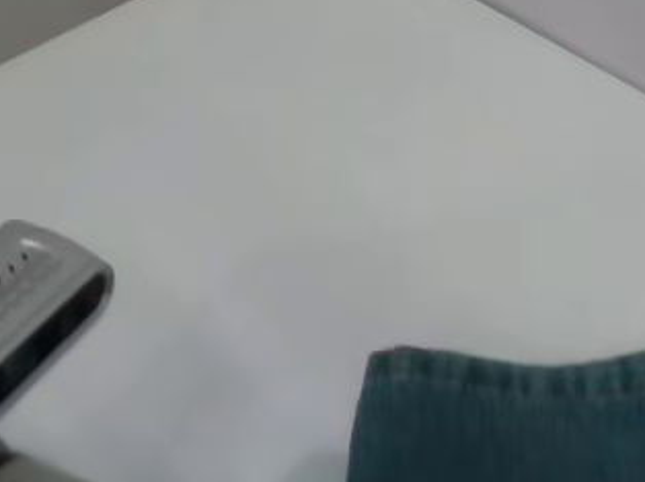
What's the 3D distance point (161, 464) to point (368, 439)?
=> 99 millimeters
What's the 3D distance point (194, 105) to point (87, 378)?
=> 214 millimeters
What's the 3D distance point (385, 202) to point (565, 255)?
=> 105 millimeters
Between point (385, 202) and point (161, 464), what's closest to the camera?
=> Point (161, 464)
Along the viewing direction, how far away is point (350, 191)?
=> 689 millimeters
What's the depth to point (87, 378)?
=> 632 millimeters
